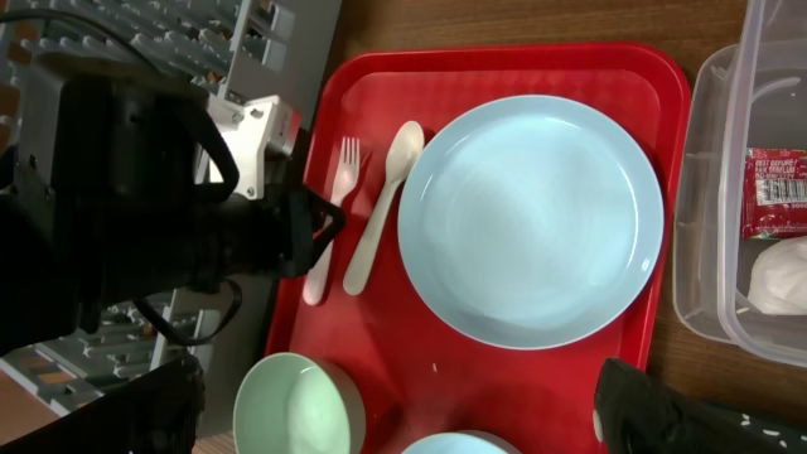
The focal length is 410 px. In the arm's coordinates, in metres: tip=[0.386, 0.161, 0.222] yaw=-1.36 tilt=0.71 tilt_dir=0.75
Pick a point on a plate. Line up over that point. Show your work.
Plate: pixel (531, 215)
Spot straight below the gripper: (524, 322)
Error right in the image ~ 0.008 m
Error up in the image ~ 0.077 m
Image right, in the arm's axes = (cos(yaw), sin(yaw)) = (cos(-1.36), sin(-1.36)) = (0.209, -0.978)
Image up, in the arm's axes = (-sin(yaw), cos(yaw)) = (0.978, 0.209)
Move = error right * image right + error up * image up = 0.008 * (0.209, -0.978) + 0.077 * (0.978, 0.209) = (0.077, 0.008) m
Goal = tip + move = (0.386, 0.161) + (0.077, 0.008) = (0.463, 0.169) m
Distance to move = sqrt(0.077**2 + 0.008**2) = 0.077 m
Lined up already (within 0.02 m)? 0.077 >= 0.02, so no
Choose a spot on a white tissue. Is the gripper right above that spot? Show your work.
White tissue: pixel (777, 294)
Spot straight below the gripper: (524, 322)
Error right in the image ~ 0.136 m
Error up in the image ~ 0.020 m
Image right, in the arm's axes = (cos(yaw), sin(yaw)) = (cos(-1.36), sin(-1.36)) = (0.209, -0.978)
Image up, in the arm's axes = (-sin(yaw), cos(yaw)) = (0.978, 0.209)
Move = error right * image right + error up * image up = 0.136 * (0.209, -0.978) + 0.020 * (0.978, 0.209) = (0.048, -0.129) m
Goal = tip + move = (0.386, 0.161) + (0.048, -0.129) = (0.434, 0.032) m
Distance to move = sqrt(0.048**2 + (-0.129)**2) = 0.138 m
Lined up (within 0.02 m)? 0.138 >= 0.02, so no
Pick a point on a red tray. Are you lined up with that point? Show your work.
Red tray: pixel (441, 384)
Spot straight below the gripper: (524, 322)
Error right in the image ~ -0.066 m
Error up in the image ~ -0.049 m
Image right, in the arm's axes = (cos(yaw), sin(yaw)) = (cos(-1.36), sin(-1.36)) = (0.209, -0.978)
Image up, in the arm's axes = (-sin(yaw), cos(yaw)) = (0.978, 0.209)
Move = error right * image right + error up * image up = -0.066 * (0.209, -0.978) + (-0.049) * (0.978, 0.209) = (-0.062, 0.054) m
Goal = tip + move = (0.386, 0.161) + (-0.062, 0.054) = (0.324, 0.215) m
Distance to move = sqrt((-0.062)**2 + 0.054**2) = 0.082 m
Lined up (within 0.02 m)? 0.082 >= 0.02, so no
